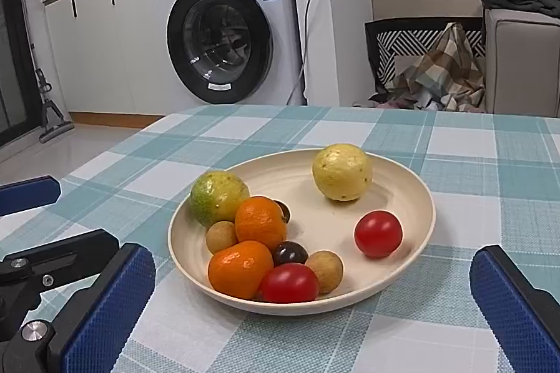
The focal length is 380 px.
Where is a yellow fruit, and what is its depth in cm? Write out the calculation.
Pixel: (340, 171)
Edge pixels: (311, 173), (372, 173)
Apparent span = 372 − 311 = 61 px
Actual span ≈ 4.9 cm
Distance = focal length × actual span ÷ apparent span = 380 × 4.9 ÷ 61 = 30.5 cm
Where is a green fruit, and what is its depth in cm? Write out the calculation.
Pixel: (219, 196)
Edge pixels: (199, 223), (232, 173)
Apparent span = √((232 − 199)² + (223 − 173)²) = 60 px
Actual span ≈ 4.6 cm
Distance = focal length × actual span ÷ apparent span = 380 × 4.6 ÷ 60 = 29.1 cm
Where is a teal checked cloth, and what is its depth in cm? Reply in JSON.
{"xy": [513, 211], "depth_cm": 28.1}
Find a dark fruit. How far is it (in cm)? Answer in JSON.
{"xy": [290, 253], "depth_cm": 23.3}
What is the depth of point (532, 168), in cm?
33.6
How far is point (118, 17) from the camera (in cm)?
165.9
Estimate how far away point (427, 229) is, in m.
0.24
